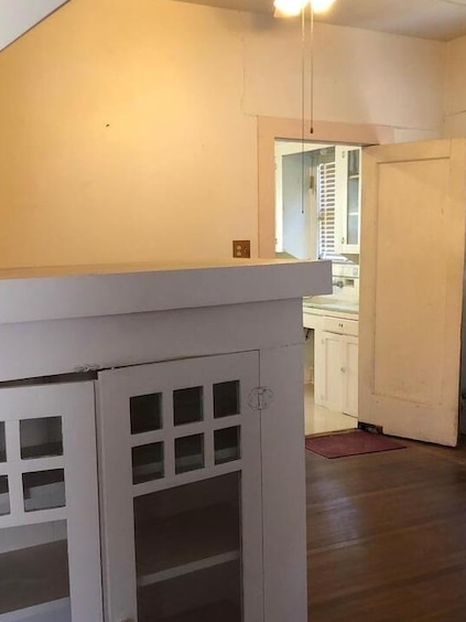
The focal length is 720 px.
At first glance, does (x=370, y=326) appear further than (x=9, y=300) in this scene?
Yes

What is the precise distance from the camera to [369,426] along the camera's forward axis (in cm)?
530

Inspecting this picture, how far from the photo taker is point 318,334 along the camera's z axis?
622 centimetres

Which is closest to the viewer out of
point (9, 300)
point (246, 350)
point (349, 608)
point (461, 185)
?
point (9, 300)

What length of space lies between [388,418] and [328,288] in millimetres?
3827

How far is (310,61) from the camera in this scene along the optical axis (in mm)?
4833

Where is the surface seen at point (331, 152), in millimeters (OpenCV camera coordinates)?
(877, -1401, 6503)

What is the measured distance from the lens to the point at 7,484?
128 cm

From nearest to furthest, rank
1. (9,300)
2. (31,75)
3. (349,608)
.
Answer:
(9,300), (349,608), (31,75)

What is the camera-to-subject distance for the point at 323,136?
4913 millimetres

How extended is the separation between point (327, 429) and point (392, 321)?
0.97m

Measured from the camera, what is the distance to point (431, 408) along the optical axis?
4914 millimetres

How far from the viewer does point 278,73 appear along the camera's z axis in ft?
15.5

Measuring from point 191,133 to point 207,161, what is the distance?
0.62 ft

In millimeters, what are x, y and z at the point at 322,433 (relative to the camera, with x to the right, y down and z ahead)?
(665, 915, 5272)

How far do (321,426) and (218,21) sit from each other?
9.67 feet

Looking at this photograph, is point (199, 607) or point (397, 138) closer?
point (199, 607)

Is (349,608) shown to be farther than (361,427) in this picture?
No

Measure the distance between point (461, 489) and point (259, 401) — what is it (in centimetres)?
296

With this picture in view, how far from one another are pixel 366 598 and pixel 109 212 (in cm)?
255

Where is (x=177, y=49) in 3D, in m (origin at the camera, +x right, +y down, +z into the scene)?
(-0.32, -1.53, 4.37)

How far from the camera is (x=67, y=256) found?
13.5ft

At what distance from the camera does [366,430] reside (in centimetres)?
531
